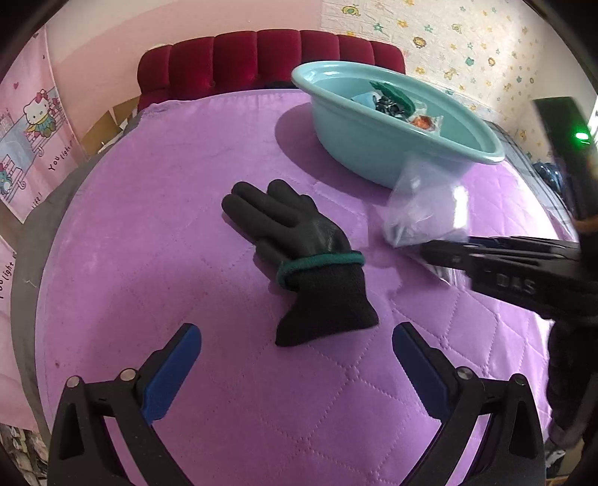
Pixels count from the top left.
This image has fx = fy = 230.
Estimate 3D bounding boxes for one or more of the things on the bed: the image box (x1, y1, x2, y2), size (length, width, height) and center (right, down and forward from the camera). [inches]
black glove: [222, 180, 378, 347]; [5.6, 2.7, 1.7]; [-0.2, 0.1, 6.2] in

